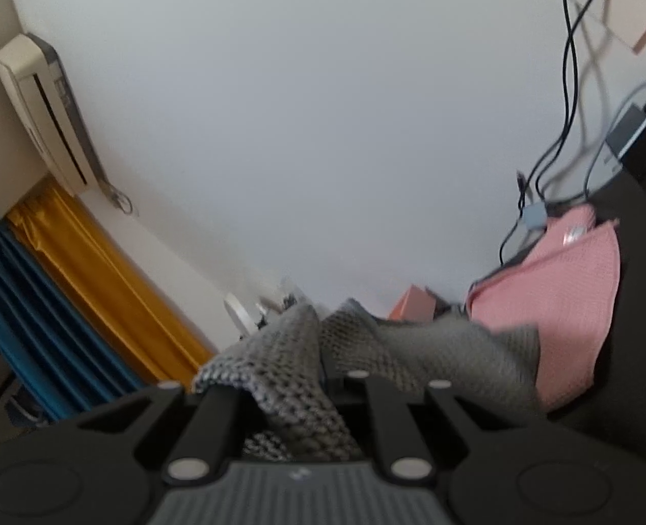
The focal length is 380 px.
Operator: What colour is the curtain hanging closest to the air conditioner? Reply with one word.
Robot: Yellow
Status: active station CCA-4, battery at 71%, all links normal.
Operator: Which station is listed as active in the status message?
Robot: The active station is CCA-4.
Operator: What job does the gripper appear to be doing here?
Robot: Handling a piece of fabric
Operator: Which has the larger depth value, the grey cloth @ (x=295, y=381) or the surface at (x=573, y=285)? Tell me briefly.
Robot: The surface at (x=573, y=285) is further.
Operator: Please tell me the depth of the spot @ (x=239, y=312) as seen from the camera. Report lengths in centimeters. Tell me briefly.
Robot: Estimated at 115.2 cm.
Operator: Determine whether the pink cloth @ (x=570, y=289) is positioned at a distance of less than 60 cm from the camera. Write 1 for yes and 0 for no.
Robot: 1
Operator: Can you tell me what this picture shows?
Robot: A tilted view of a room shows a dark gripper in front of some fabric, with a pale wall, cables, curtains and an air conditioner behind.
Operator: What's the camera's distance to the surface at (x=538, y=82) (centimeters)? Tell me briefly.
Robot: The depth is 30.6 cm.
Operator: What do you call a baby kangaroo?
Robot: A joey
